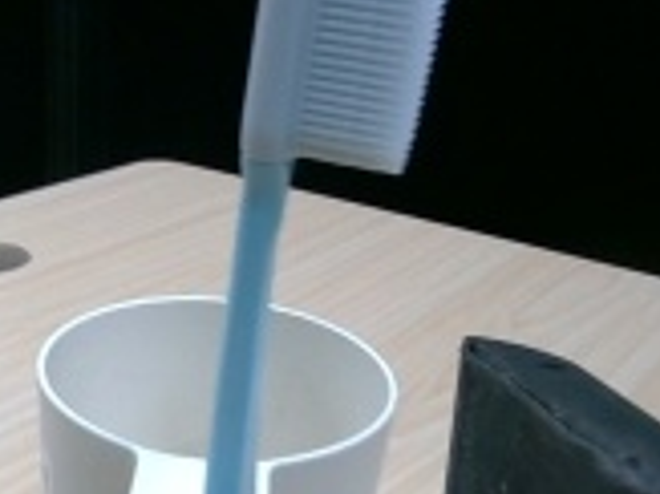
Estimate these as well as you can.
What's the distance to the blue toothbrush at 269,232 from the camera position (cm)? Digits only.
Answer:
9.9
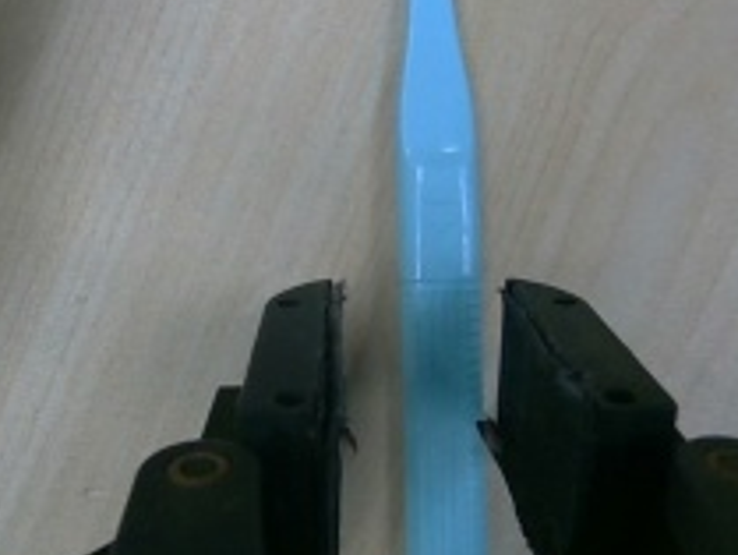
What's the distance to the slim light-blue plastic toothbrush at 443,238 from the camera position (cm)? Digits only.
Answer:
11.7
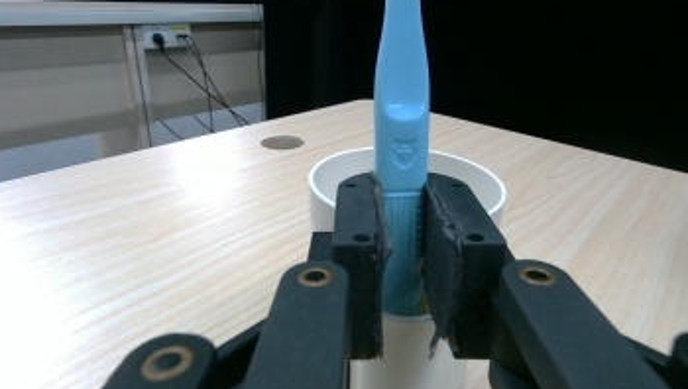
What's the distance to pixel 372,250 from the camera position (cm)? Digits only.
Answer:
7.6
